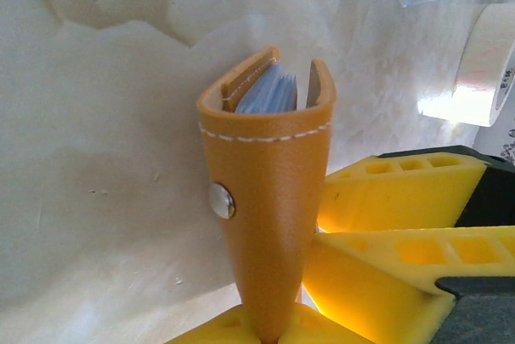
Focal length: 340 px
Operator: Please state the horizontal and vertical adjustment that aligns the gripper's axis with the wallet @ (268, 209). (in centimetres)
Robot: That's 0.0 centimetres left and 4.3 centimetres up.
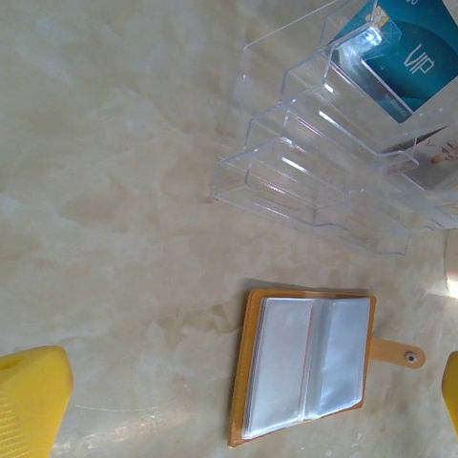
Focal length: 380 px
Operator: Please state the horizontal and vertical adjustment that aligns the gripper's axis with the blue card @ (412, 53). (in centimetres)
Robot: That's 8.6 centimetres right and 7.0 centimetres up.
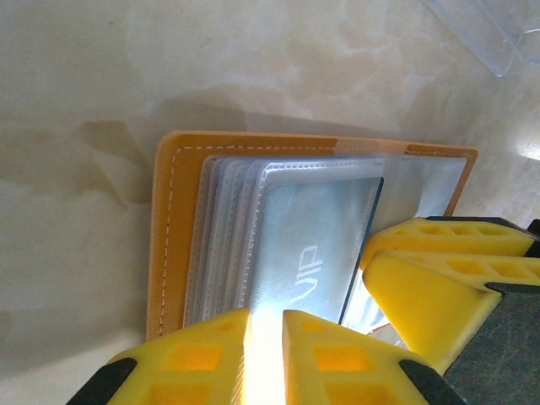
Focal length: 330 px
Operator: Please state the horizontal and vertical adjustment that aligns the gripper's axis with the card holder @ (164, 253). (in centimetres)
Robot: That's 2.6 centimetres left and 2.4 centimetres up.
